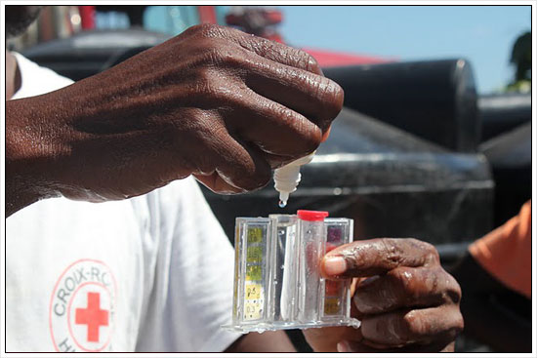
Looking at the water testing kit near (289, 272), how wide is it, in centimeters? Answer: 7.9 cm
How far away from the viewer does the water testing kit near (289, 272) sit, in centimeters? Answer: 78.0 cm
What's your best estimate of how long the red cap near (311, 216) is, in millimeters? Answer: 20 mm
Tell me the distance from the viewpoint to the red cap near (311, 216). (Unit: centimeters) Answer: 77.4 cm
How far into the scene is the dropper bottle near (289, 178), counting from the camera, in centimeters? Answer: 73.8 cm
